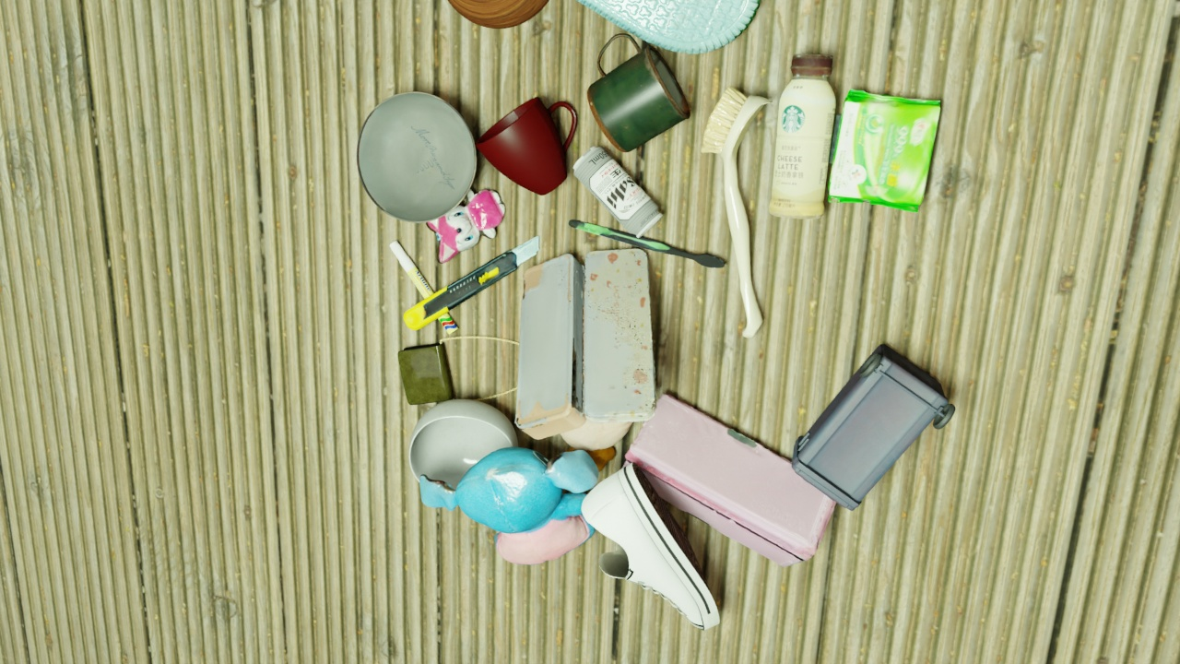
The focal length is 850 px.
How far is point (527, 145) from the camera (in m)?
0.90
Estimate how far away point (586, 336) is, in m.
0.89
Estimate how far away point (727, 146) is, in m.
0.88
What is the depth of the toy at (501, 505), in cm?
100.1
